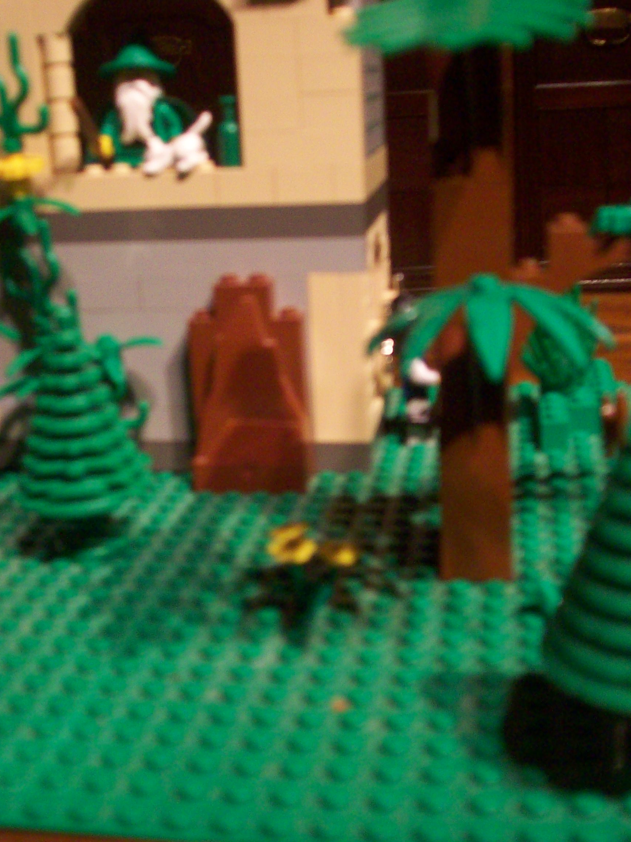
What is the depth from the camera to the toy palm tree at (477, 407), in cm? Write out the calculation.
Edges: (490, 273), (490, 578)
True span across the view ≈ 6.5 cm
Span in pixels = 578 − 273 = 305 px
Focal length ≈ 1170 px
Distance from the camera = focal length × true span ÷ span in pixels = 1170 × 6.5 ÷ 305 = 24.9 cm
